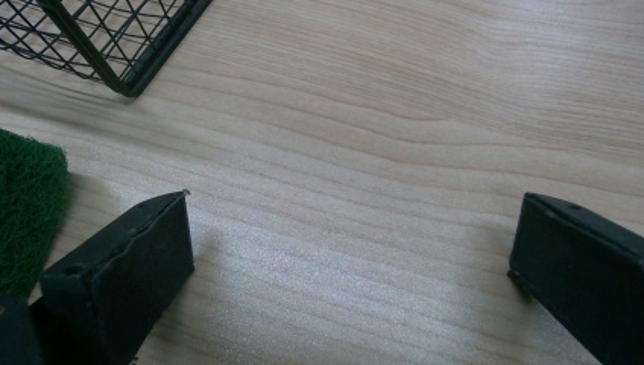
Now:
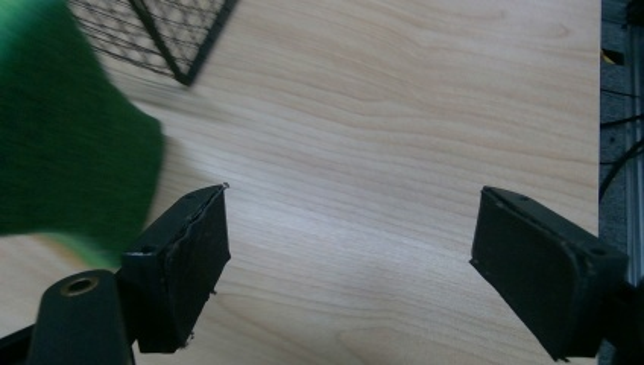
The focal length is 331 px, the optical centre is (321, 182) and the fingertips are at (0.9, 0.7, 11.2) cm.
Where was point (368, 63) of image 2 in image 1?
[414, 64]
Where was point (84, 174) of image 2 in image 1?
out of view
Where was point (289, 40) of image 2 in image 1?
[292, 34]
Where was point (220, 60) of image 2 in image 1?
[186, 60]
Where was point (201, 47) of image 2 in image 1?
[157, 44]
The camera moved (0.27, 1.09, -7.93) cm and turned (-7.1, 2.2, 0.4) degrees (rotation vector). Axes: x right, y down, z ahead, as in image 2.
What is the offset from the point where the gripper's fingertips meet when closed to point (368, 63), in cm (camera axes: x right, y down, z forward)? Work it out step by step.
Match in image 1: (414, 64)
Lens distortion: small
Corrected for the turn = (414, 64) rotated by (7.1, -2.2, -0.4) degrees = (404, 16)
Disparity in y = 16 - 63 = -47 px
Pixels from centre = 16 - 182 = -166 px
Depth = (focal length · move down - pixels from centre · move ahead) / disparity = (331 · 1.09 - (-166) · (-7.93)) / (-47) = (360.79 - 1316.38) / (-47) = -955.59 / (-47) = 20.3 cm
Right of the camera = (x - centre x) · depth / focal length = (368 - 321) · 20.3 / 331 = 2.9 cm
Down from the camera = (y - centre y) · depth / focal length = (63 - 182) · 20.3 / 331 = -7.3 cm
Offset = (right, down, depth) - fingertips = (2.9, -7.3, 20.3) - (0.9, 0.7, 11.2) = (2.0, -8.0, 9.1) cm
If I closed now, would that point be between the fingertips? no
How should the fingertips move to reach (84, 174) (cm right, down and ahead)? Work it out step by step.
Match in image 1: out of view, so can't triangulate
Estimated depth ≈ 12.2 cm
Right of the camera = (x - centre x) · depth / focal length = (84 - 321) · 12.2 / 331 = -8.7 cm
Down from the camera = (y - centre y) · depth / focal length = (174 - 182) · 12.2 / 331 = -0.3 cm
Offset = (right, down, depth) - fingertips = (-8.7, -0.3, 12.2) - (0.9, 0.7, 11.2) = (-9.6, -1.0, 1.0) cm
If I closed now, would that point be between the fingertips? no
